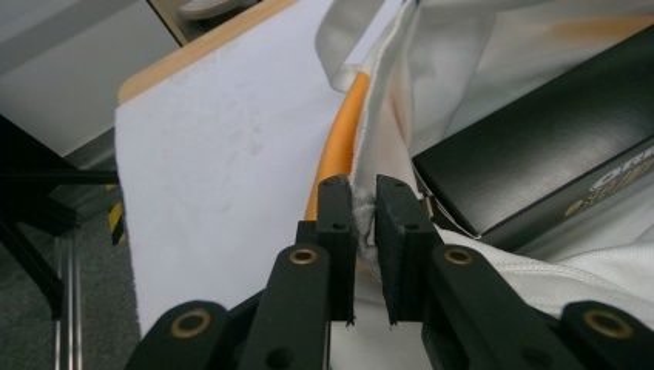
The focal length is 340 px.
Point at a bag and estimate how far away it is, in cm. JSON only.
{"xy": [543, 37], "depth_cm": 19.0}
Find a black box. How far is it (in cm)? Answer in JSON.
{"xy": [525, 168], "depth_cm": 14.1}
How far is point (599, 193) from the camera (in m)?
0.16
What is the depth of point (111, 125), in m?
1.34
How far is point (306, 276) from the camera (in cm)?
6.5
